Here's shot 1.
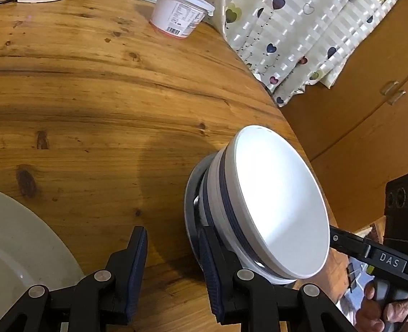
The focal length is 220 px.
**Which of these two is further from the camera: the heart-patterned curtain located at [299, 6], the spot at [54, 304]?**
The heart-patterned curtain located at [299, 6]

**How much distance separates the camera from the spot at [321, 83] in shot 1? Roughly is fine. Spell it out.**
Thirty-six inches

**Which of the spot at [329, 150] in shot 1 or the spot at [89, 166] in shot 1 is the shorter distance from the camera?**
The spot at [89, 166] in shot 1

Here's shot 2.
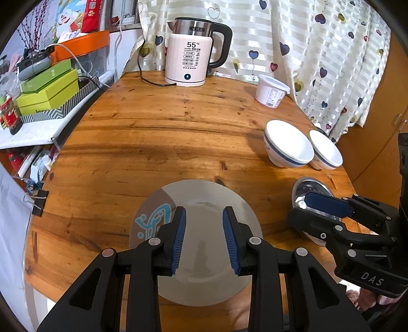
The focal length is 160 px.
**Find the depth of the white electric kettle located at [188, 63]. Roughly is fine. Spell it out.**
Sixteen inches

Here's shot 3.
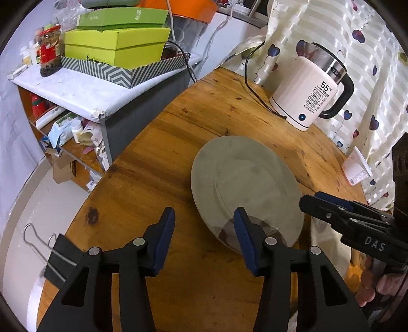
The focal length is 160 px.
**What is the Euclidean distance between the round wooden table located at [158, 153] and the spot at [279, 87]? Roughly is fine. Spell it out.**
Fifteen inches

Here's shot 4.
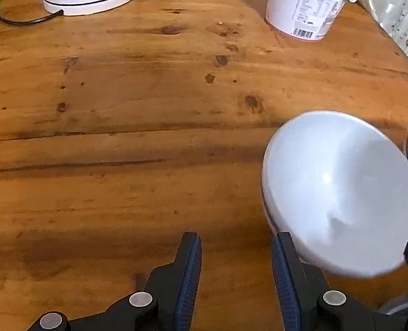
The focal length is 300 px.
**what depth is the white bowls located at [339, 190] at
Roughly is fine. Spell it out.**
Seven inches

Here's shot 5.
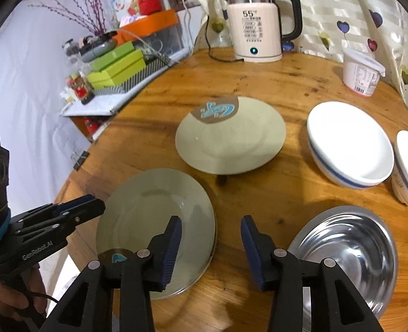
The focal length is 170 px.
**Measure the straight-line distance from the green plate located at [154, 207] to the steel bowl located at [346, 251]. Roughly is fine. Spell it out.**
Nine inches

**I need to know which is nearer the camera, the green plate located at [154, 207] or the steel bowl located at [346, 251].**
The steel bowl

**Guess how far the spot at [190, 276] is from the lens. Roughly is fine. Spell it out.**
Five inches

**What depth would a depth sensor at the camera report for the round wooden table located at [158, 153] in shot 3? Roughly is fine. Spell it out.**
Seven inches

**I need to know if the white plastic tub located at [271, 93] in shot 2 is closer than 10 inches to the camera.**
Nope

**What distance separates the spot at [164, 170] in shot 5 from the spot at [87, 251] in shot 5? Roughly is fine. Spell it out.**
Seven inches

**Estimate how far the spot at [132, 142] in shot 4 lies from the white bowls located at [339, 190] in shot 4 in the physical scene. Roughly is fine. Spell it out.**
Six inches

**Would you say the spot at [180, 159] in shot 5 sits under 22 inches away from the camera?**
Yep

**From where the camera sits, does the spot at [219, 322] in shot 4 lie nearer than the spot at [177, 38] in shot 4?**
Yep

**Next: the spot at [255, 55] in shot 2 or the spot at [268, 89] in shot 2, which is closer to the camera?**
The spot at [268, 89] in shot 2

